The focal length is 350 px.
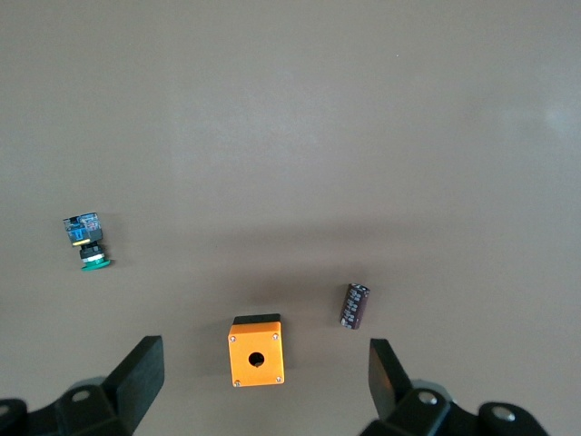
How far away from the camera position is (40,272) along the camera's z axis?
51.8 centimetres

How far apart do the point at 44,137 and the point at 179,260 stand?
0.257 m

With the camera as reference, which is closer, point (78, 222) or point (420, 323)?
point (78, 222)

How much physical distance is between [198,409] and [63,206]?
14.67 inches

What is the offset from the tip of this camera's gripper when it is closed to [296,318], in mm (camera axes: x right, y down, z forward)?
(16, 92, 376)

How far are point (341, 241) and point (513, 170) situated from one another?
27.8 cm

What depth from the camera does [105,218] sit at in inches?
20.13

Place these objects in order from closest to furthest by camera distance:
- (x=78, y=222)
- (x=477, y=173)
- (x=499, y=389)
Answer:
(x=78, y=222) < (x=477, y=173) < (x=499, y=389)

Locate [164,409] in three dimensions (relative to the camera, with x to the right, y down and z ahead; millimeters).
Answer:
(-203, 301, 553)

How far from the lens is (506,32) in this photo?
49.4cm

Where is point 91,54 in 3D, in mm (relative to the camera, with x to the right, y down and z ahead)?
(-279, -227, 481)

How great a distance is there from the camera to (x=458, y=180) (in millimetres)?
520

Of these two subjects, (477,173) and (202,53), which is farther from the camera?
(477,173)

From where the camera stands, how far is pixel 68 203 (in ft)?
1.663

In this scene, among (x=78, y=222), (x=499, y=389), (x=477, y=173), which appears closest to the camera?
(x=78, y=222)

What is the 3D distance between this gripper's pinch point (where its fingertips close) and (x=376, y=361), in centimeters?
5.2

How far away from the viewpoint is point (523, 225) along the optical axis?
53.2 centimetres

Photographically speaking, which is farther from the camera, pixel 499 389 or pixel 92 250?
pixel 499 389

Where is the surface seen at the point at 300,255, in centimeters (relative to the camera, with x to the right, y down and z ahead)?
(1.2, 5.4, 52.7)

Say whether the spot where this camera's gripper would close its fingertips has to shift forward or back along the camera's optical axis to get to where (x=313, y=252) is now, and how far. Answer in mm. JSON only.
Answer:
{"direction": "forward", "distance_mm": 363}

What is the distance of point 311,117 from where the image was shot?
0.501 metres

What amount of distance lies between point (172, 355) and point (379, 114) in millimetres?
478

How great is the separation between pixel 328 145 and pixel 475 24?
0.876 ft

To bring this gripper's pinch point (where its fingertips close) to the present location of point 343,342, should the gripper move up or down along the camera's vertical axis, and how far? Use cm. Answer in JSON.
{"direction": "down", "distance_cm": 13.3}

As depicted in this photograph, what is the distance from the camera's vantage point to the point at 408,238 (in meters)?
0.529

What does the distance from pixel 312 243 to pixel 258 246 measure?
0.081 meters

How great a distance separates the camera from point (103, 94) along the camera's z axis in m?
0.488
